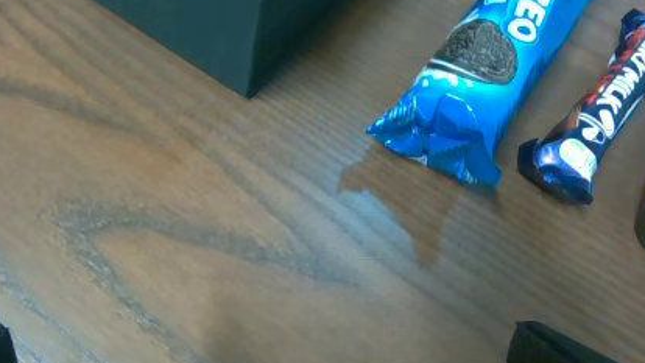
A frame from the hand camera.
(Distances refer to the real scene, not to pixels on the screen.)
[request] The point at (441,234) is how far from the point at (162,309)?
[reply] 118 mm
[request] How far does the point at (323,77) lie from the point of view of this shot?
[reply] 250 mm
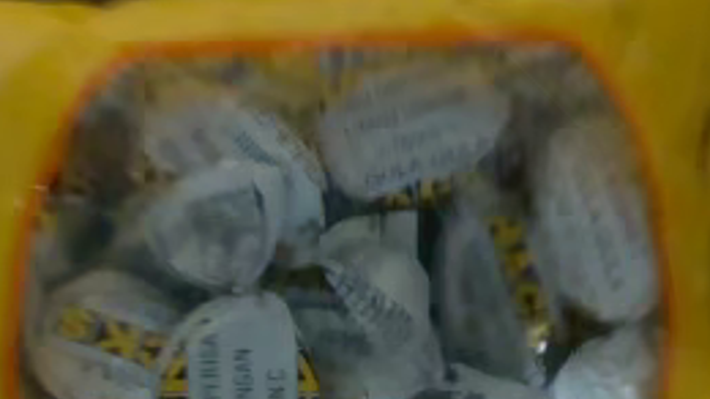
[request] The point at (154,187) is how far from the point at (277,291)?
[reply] 19 mm
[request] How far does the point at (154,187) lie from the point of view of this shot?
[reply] 103 mm
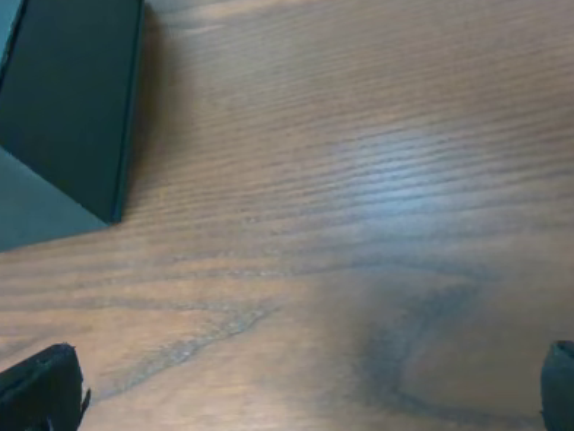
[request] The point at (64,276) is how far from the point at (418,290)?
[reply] 169 mm
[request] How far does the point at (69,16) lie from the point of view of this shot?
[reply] 232 mm
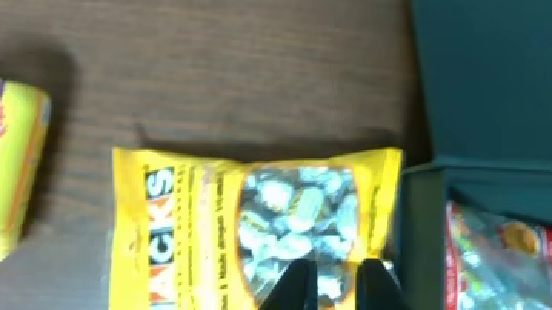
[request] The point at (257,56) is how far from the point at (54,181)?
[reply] 140 mm
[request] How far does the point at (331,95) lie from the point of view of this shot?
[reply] 312 mm
